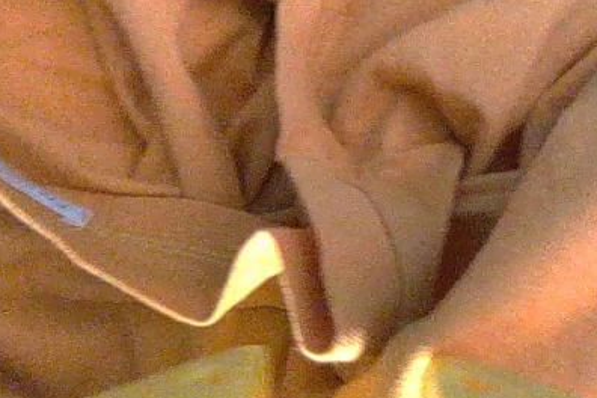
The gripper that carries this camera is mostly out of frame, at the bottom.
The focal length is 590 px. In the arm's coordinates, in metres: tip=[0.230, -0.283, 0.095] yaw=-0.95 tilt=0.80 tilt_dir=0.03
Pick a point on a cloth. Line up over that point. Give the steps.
Cloth: at (181, 110)
Going straight down, the gripper lands at: (221, 337)
Offset right in the image ≈ -0.015 m
Offset up in the image ≈ 0.055 m
Image right, in the arm's axes = (cos(yaw), sin(yaw)) = (cos(-0.95), sin(-0.95)) = (0.582, -0.813)
Image up, in the arm's axes = (-sin(yaw), cos(yaw)) = (0.813, 0.582)
Move = offset right × image right + offset up × image up = -0.015 × (0.582, -0.813) + 0.055 × (0.813, 0.582) = (0.036, 0.044) m
Target = tip + move = (0.230, -0.283) + (0.036, 0.044) = (0.266, -0.239) m
Length of the move = √(0.036² + 0.044²) = 0.057 m
Lined up before the move (within 0.02 m)? 0.057 ≥ 0.02, so no
